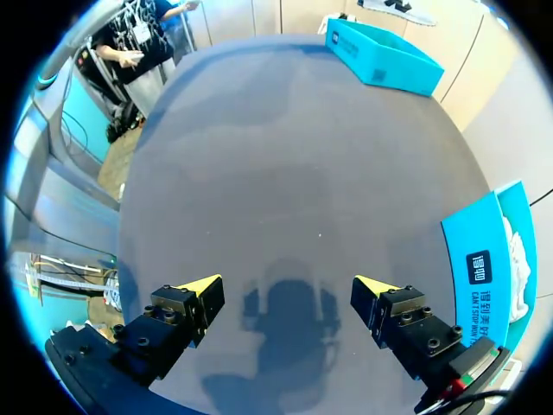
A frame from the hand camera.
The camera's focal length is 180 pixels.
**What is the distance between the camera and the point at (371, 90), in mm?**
379 mm.

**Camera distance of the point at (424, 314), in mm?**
60 mm.

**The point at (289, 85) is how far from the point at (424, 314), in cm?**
48.9 cm.

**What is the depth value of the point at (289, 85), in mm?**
375 mm.

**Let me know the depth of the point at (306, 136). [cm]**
31.4 cm.

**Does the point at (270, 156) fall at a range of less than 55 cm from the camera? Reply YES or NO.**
YES.

